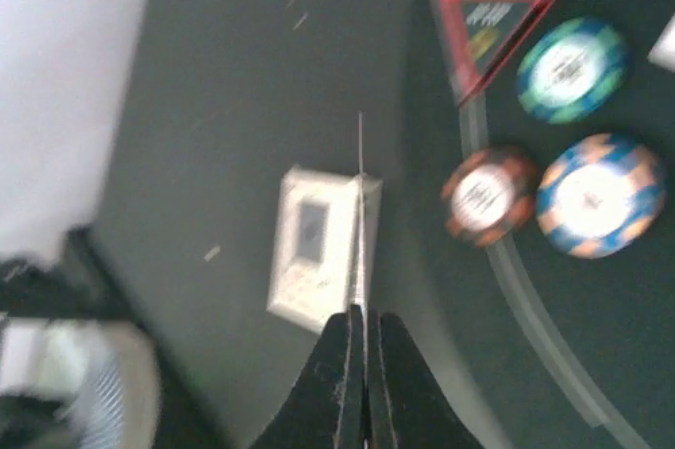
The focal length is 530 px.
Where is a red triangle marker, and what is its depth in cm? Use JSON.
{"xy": [485, 18], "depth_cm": 26.3}
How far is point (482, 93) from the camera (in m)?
0.27
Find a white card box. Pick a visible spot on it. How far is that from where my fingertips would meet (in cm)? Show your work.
Where the fingertips would meet: pixel (364, 339), depth ≈ 9.6 cm
White card box: pixel (317, 282), depth ≈ 31.6 cm
Forward = object depth - fingertip depth = 31.6 - 9.6 = 22.0 cm
Right of the fingertips ≈ -2.2 cm
Down from the fingertips ≈ 4.3 cm
Total distance = sqrt(forward^2 + right^2 + down^2) = sqrt(22.0^2 + (-2.2)^2 + 4.3^2) = 22.5 cm
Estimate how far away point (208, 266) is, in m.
0.44
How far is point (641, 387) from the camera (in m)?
0.21
